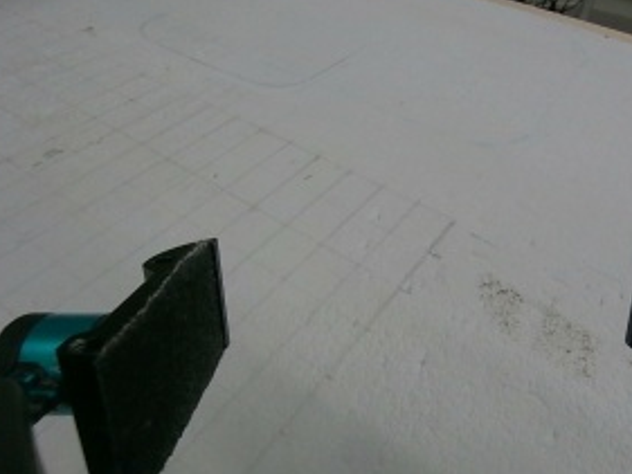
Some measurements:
true distance point (482, 349) to point (624, 16): 96.5 inches
point (419, 189) camera depth: 9.2 inches
point (624, 16) depth (from camera): 78.6 inches
point (203, 457) camera range: 5.9 inches
direct distance point (194, 165)–point (432, 284): 5.2 inches
sensor-to-point (432, 284) distance: 7.6 inches
greater camera distance (point (522, 241), point (482, 349)): point (522, 241)
